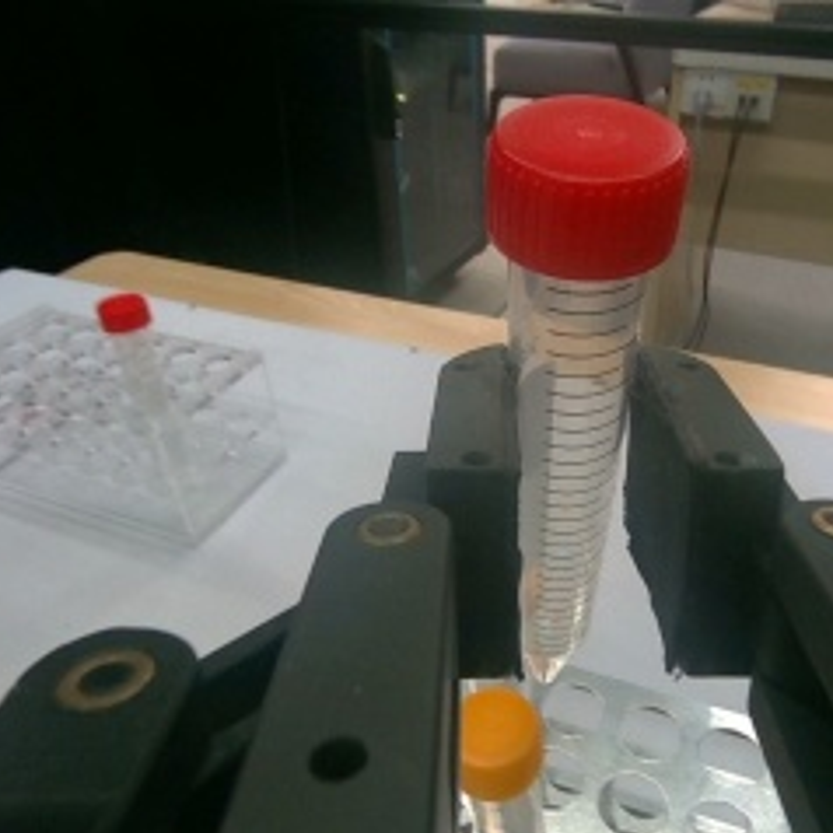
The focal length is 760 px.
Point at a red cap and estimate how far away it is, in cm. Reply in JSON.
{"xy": [586, 155], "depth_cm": 6.7}
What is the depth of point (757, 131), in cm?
143.6
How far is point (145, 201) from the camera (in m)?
1.421
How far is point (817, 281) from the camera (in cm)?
228.9
